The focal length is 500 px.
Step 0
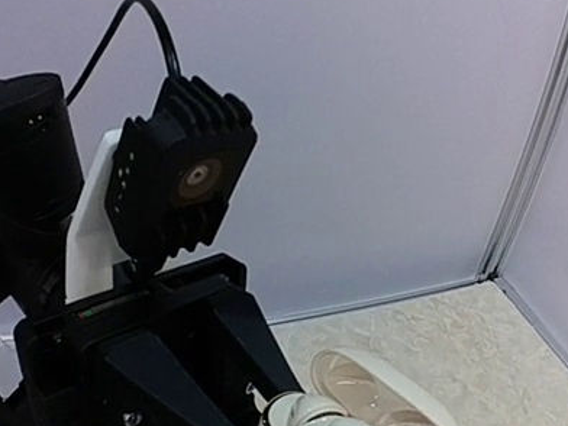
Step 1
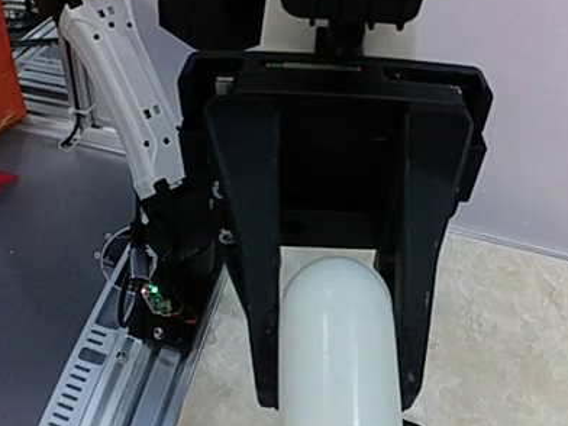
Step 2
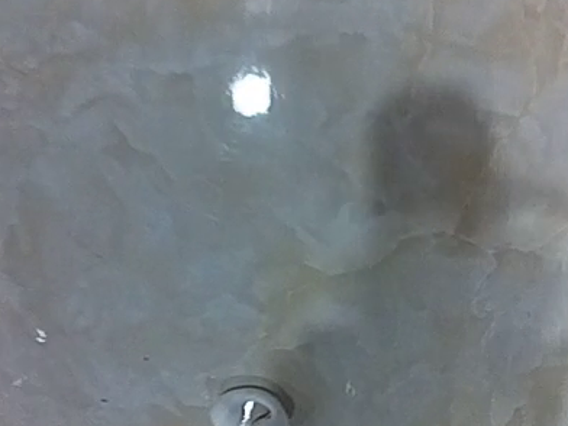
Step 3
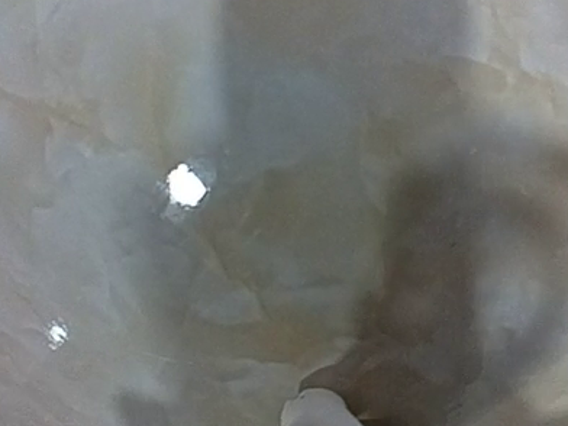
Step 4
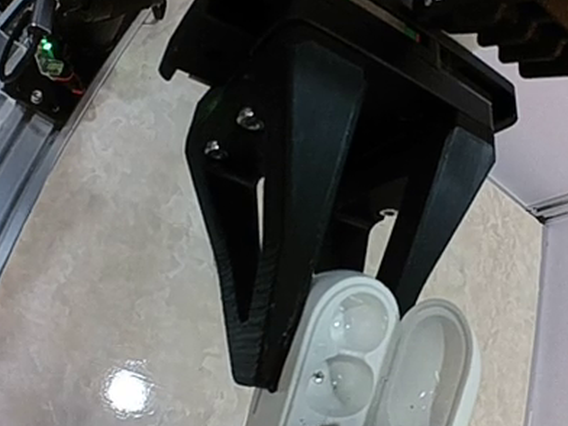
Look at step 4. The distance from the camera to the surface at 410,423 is 4 inches.
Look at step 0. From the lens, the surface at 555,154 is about 28 inches away.
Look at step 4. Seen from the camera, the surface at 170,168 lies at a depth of 18 inches.
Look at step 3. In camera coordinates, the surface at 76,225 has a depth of 4 inches.
